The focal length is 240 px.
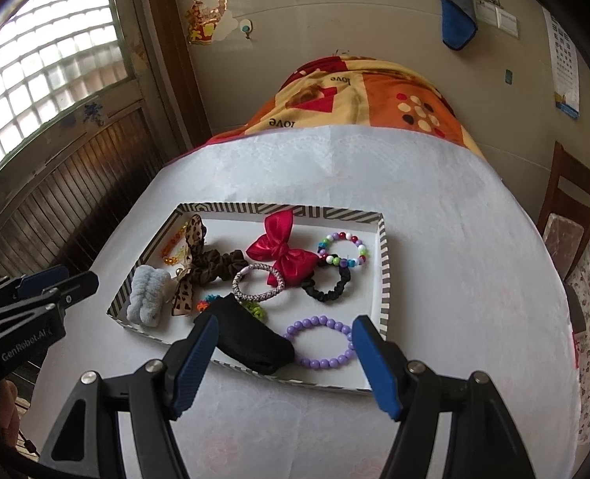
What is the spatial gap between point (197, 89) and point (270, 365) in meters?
0.858

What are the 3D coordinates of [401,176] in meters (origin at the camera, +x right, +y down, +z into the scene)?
(0.180, -0.108, 0.369)

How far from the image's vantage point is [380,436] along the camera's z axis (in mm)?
154

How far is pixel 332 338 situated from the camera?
0.757ft

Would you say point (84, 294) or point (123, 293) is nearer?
point (84, 294)

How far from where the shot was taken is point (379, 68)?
1.611 ft

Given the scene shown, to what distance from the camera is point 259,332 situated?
19.9cm

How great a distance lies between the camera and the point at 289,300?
26.9 centimetres

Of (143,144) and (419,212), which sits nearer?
(419,212)

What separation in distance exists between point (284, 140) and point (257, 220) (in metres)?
0.183

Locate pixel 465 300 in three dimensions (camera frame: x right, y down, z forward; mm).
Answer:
(214, 72, 238)

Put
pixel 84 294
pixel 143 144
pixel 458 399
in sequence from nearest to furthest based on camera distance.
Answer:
pixel 458 399 < pixel 84 294 < pixel 143 144

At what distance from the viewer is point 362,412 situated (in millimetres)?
174

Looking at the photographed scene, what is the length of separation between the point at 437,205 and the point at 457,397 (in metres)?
0.360

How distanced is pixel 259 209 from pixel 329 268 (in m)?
0.138

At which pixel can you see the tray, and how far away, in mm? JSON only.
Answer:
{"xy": [384, 262], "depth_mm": 262}

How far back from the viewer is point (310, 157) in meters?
0.405

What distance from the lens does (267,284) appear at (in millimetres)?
282
